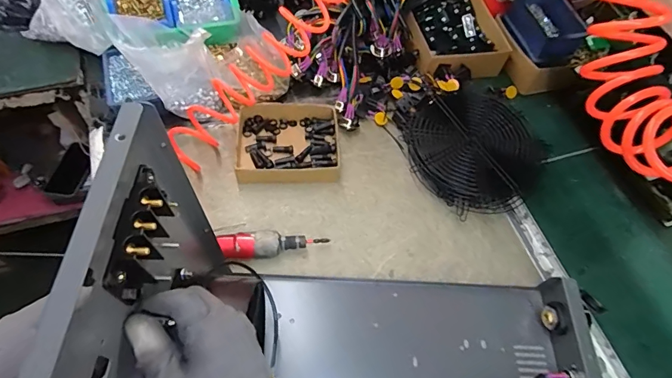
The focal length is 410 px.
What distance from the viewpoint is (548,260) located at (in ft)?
2.191

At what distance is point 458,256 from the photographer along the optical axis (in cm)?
65.5

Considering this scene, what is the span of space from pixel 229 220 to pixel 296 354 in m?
0.233

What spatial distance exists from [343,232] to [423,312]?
172 mm

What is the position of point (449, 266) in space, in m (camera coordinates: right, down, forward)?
(0.176, 0.120, 0.643)

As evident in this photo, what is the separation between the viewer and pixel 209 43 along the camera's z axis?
2.677ft

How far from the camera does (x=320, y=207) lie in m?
0.686

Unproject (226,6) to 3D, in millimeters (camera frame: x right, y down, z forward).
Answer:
(-218, -364, 823)

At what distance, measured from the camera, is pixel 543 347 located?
1.959 ft

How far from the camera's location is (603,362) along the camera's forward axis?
1.929ft

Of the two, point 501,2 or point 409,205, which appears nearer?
point 409,205

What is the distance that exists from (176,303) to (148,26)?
0.642m

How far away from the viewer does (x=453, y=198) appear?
679mm

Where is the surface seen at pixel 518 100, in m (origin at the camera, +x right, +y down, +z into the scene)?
(0.374, -0.182, 0.847)

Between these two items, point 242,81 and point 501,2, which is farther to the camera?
point 501,2

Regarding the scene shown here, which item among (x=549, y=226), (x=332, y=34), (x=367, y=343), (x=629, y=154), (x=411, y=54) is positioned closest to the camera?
(x=629, y=154)

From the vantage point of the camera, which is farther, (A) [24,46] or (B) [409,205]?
(A) [24,46]

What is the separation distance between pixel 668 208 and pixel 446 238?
0.404 meters

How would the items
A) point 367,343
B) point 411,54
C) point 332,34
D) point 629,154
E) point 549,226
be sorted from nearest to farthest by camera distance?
1. point 629,154
2. point 367,343
3. point 549,226
4. point 332,34
5. point 411,54

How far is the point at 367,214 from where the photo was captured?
688 mm

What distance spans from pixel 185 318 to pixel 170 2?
701 mm

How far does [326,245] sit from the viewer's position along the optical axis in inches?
25.75

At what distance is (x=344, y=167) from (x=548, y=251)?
36.4 centimetres
